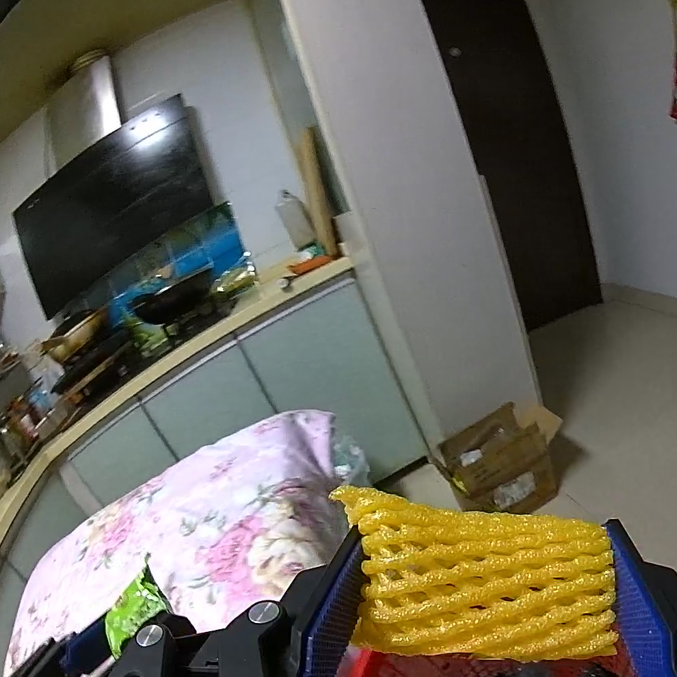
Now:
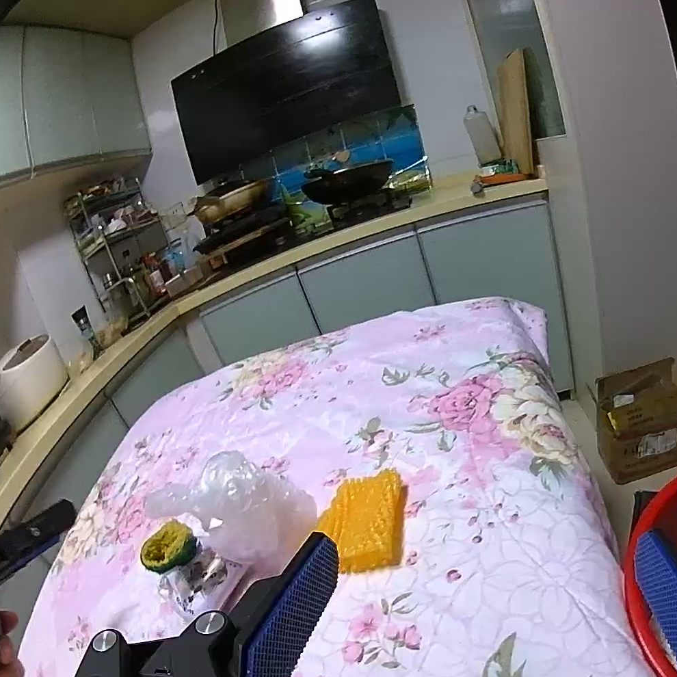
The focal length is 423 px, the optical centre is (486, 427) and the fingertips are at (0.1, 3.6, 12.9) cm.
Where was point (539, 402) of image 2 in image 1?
[287, 539]
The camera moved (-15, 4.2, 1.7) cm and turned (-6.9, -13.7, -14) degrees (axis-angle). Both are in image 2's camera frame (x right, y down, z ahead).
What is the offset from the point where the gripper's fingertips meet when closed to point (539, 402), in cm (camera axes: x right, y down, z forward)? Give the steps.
In image 1: (287, 539)
Lens distortion: too large to triangulate
Estimated depth ~ 36.1 cm
Right of the camera = (x - centre x) * depth / focal length = (539 - 486) * 36.1 / 423 = 4.5 cm
Down from the camera = (y - centre y) * depth / focal length = (402 - 427) * 36.1 / 423 = -2.1 cm
Offset = (right, down, depth) - fingertips = (4.5, -2.1, 36.1) - (0.1, 3.6, 12.9) = (4.4, -5.7, 23.2) cm
Between the fingers? no
